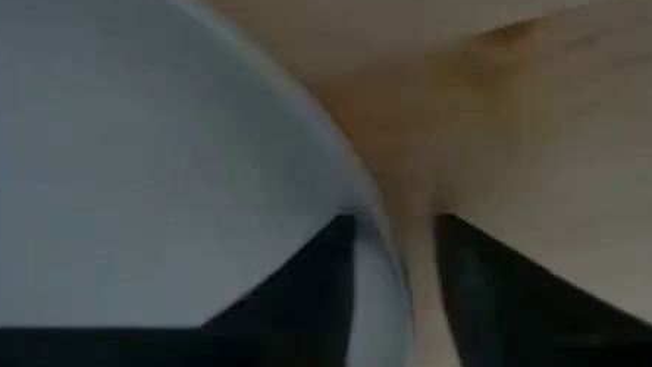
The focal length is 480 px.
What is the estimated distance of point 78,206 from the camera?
114 millimetres

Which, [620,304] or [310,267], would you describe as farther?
[620,304]

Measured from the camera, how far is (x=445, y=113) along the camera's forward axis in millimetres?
92

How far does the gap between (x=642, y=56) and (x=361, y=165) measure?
0.184 feet

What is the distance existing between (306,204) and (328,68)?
0.030 metres

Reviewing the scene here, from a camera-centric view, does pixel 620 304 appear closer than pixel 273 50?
No

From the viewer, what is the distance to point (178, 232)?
0.113 metres

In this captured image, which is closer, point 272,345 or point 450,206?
point 272,345

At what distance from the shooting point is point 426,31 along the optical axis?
84mm

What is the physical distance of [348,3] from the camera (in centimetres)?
8.3

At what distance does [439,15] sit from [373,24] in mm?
12

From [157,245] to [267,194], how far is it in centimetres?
3.3

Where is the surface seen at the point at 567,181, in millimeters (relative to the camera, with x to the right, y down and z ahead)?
(51, 0, 96)

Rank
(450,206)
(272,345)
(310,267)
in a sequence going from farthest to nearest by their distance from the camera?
1. (450,206)
2. (310,267)
3. (272,345)

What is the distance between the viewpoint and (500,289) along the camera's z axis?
0.226 ft

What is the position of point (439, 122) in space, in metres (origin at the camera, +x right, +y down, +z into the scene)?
(0.023, -0.012, 0.093)

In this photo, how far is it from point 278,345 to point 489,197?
0.071 m

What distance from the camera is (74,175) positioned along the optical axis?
10.9 centimetres

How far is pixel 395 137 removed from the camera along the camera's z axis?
0.096 m

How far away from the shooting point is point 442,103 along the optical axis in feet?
0.297

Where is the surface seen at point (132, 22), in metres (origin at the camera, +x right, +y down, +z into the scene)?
(-0.035, -0.029, 0.087)

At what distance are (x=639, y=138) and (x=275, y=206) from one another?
0.076 m

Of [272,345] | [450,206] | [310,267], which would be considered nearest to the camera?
[272,345]
